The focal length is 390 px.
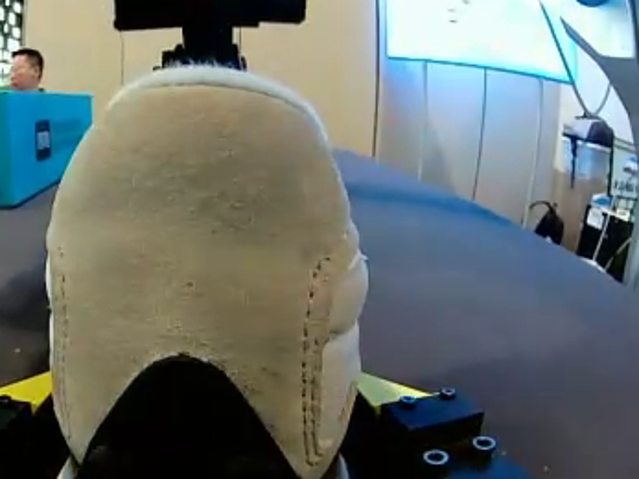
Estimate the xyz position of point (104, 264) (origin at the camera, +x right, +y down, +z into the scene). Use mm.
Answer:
(-46, 6, 75)

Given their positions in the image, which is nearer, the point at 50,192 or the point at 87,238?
the point at 87,238

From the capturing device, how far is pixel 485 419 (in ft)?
0.506

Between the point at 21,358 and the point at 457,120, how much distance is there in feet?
8.534

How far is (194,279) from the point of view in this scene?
79mm

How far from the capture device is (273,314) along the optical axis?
0.274 feet

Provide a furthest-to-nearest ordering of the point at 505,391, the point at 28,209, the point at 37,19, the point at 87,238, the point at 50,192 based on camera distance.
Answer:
1. the point at 37,19
2. the point at 50,192
3. the point at 28,209
4. the point at 505,391
5. the point at 87,238

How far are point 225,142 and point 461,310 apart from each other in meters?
0.220

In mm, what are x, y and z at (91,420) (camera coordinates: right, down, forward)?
(-49, 43, 71)

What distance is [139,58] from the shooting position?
2.059 metres

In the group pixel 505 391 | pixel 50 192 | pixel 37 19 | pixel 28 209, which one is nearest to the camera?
pixel 505 391

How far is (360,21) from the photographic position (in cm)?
202.2

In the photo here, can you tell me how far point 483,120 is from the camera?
238.1 centimetres

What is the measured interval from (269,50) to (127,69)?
91.9 cm

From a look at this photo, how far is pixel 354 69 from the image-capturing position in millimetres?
2125

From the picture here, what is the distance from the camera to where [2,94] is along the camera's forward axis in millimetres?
300

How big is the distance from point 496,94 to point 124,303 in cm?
276.4

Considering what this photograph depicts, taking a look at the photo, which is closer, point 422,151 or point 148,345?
point 148,345

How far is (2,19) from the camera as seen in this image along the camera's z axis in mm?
3935

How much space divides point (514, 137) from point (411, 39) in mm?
1122

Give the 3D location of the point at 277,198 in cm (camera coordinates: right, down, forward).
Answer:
(-0.9, -0.9, 8.4)

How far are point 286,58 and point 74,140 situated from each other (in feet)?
5.928

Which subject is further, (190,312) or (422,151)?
(422,151)
